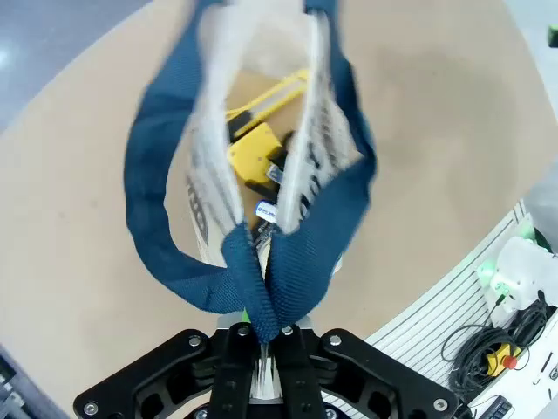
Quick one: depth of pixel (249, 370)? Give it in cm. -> 8.9 cm
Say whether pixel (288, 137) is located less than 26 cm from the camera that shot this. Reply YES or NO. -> NO
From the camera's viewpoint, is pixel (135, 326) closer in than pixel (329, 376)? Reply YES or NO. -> NO
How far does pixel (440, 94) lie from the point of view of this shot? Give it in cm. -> 40.6 cm
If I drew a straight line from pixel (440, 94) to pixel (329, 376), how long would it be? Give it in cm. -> 44.4 cm
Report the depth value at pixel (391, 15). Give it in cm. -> 37.8 cm
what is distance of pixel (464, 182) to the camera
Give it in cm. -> 43.4 cm
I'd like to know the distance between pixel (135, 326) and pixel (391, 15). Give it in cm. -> 60.2 cm
